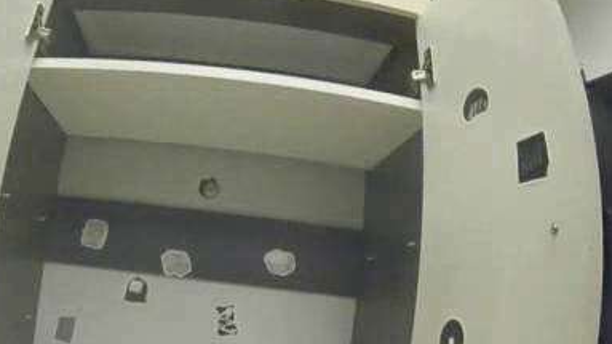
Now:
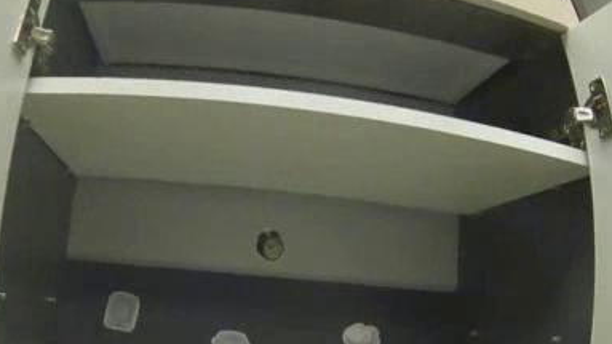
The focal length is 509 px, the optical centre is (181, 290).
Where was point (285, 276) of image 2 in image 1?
[221, 211]
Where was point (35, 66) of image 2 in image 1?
[39, 51]
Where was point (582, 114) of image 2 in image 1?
[418, 74]
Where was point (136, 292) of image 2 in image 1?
[106, 219]
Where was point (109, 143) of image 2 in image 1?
[87, 108]
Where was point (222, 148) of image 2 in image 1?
[164, 111]
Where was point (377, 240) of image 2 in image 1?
[294, 188]
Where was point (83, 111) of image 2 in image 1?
[71, 81]
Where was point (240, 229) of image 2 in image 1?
[187, 176]
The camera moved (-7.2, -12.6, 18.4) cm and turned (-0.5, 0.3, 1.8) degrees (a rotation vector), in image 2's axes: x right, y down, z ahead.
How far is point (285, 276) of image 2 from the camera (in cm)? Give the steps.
Same point in image 1: (221, 211)
Lens distortion: too large to triangulate
Depth ≈ 58.7 cm
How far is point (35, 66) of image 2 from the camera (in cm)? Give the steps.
Same point in image 1: (39, 51)
Lens distortion: too large to triangulate
Depth ≈ 34.7 cm
